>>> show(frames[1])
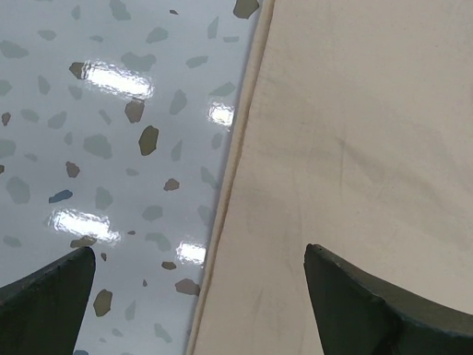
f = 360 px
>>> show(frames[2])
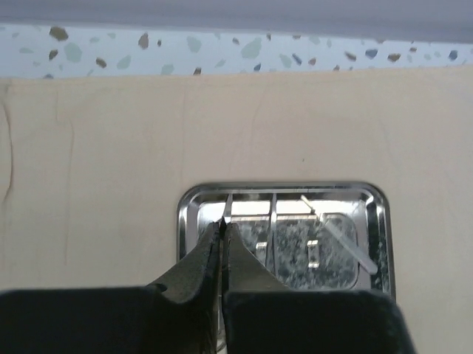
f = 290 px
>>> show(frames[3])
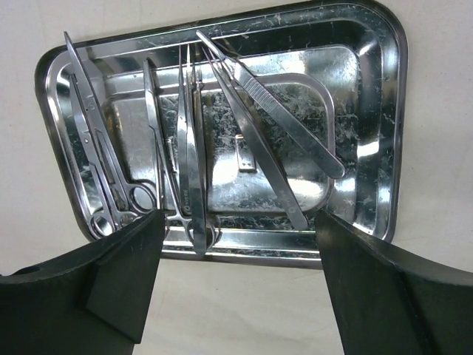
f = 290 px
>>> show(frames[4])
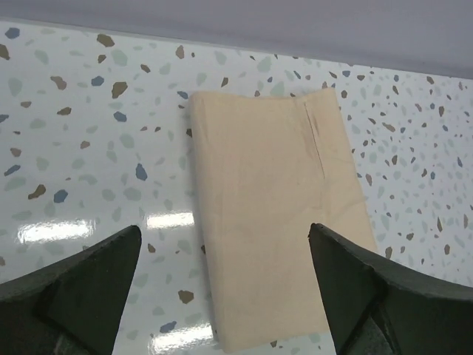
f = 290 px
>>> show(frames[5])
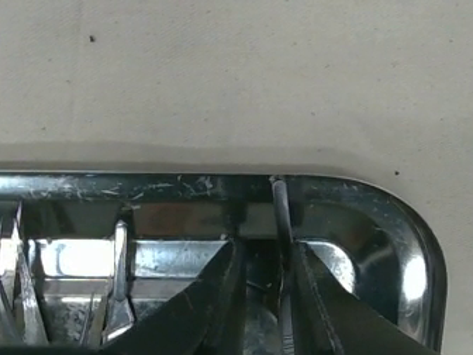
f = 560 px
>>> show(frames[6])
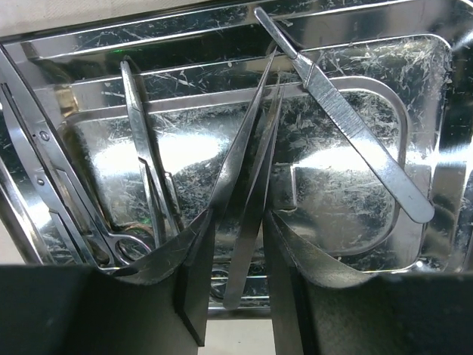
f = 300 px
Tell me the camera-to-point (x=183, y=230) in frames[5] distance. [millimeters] approx. 147 millimeters
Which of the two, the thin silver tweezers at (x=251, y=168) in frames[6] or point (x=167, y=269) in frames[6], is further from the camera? the thin silver tweezers at (x=251, y=168) in frames[6]
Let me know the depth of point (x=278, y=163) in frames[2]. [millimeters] approx. 336 millimeters
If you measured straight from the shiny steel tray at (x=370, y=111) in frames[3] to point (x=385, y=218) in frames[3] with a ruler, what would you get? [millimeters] approx. 69 millimeters
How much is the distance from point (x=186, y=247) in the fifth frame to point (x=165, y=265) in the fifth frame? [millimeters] approx. 8 millimeters
